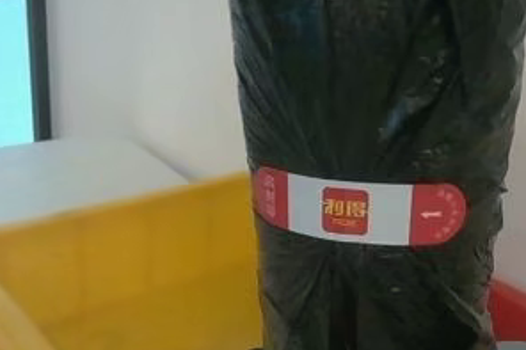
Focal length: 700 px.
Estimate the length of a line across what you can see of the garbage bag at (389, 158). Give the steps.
Actual size ~ 4.3 cm
Opposite edges: (248, 144), (506, 171)
Size in the image = sqrt((506 - 248)**2 + (171 - 144)**2) = 259 px
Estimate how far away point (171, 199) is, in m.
0.455
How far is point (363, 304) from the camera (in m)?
0.121
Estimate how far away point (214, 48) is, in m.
0.572
